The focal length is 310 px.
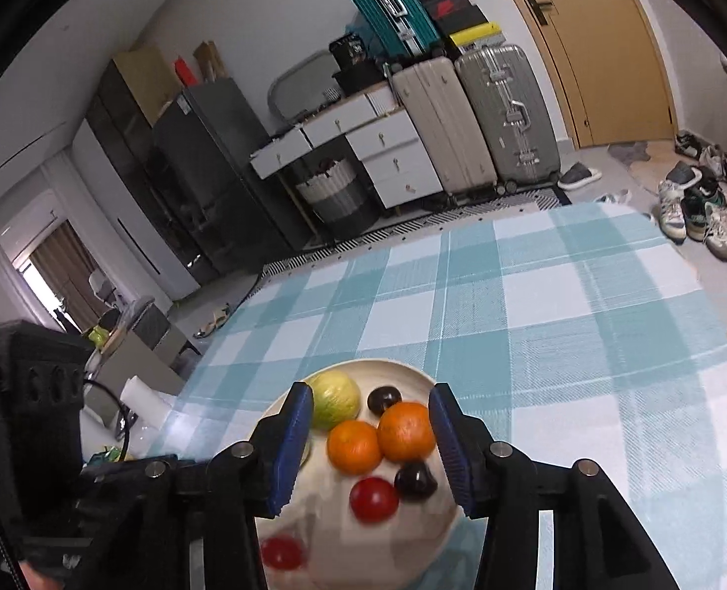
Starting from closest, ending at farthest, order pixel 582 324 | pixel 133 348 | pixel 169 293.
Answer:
1. pixel 582 324
2. pixel 133 348
3. pixel 169 293

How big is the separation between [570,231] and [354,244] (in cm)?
158.9

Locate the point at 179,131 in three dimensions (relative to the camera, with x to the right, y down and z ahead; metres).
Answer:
(-1.308, -1.192, 1.667)

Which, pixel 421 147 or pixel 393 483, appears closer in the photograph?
pixel 393 483

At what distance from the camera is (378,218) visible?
1.991 metres

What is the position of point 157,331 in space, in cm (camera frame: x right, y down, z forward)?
(-116.4, 18.5, 143.2)

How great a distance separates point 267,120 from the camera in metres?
1.982

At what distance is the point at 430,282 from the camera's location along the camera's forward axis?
338 millimetres

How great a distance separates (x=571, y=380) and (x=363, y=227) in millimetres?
1836

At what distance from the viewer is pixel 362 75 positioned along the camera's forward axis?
134.7 cm

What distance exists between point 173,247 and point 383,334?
3106 millimetres

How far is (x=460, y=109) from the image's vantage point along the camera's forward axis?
1337 mm

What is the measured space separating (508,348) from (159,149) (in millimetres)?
2793

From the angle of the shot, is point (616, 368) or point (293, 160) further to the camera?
point (293, 160)

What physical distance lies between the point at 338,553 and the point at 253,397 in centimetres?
21.6

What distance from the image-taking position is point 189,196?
2.205 m

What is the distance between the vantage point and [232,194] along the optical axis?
1.964 m

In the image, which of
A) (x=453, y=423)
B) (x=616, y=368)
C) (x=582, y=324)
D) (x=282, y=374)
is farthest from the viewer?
(x=282, y=374)

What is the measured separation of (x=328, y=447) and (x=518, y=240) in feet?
0.964

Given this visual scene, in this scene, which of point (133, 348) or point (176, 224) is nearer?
point (133, 348)

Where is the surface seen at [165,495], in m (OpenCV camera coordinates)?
(-0.047, 0.045, 0.048)

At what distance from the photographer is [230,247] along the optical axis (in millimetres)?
2373

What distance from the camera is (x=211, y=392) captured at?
1.249 ft
